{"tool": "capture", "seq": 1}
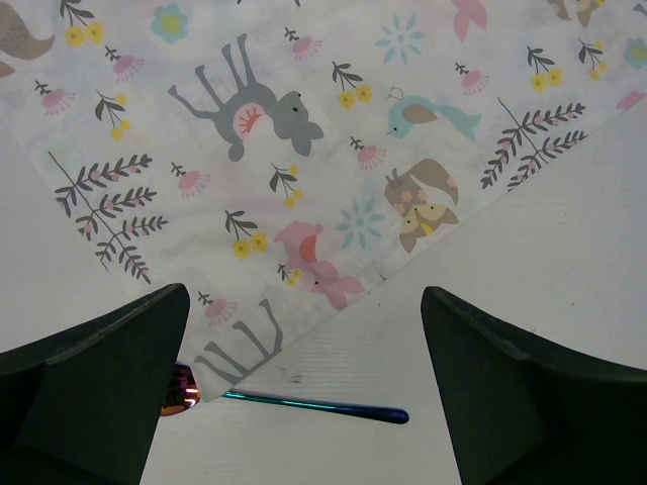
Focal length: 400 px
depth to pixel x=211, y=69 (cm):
29.4
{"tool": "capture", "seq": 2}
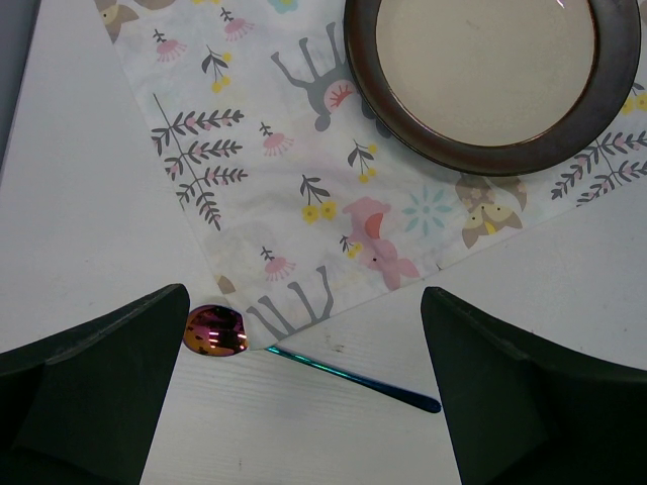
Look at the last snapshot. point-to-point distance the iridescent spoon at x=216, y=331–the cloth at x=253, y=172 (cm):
12.5
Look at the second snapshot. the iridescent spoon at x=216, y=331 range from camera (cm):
28.4
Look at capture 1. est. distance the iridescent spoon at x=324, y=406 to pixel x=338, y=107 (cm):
23.0
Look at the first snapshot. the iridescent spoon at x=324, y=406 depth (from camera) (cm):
30.3
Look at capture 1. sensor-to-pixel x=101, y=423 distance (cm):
9.1
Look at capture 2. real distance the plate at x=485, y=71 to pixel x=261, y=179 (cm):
20.1
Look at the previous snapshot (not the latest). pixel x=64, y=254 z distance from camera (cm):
28.6
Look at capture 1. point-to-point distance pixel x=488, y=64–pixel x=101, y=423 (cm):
34.6
